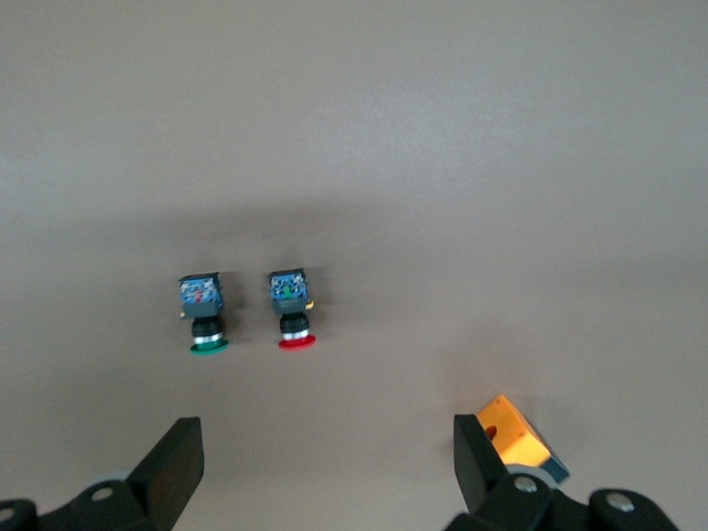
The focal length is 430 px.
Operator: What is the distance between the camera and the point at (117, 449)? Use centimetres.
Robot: approximately 47.8cm
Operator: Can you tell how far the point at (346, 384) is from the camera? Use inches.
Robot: approximately 18.3in
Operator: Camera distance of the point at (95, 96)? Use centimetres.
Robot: approximately 39.9cm
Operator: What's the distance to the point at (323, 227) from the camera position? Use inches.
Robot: approximately 16.9in
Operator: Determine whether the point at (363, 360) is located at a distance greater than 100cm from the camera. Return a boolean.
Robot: false
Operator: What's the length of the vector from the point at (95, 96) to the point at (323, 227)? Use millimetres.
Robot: approximately 246mm
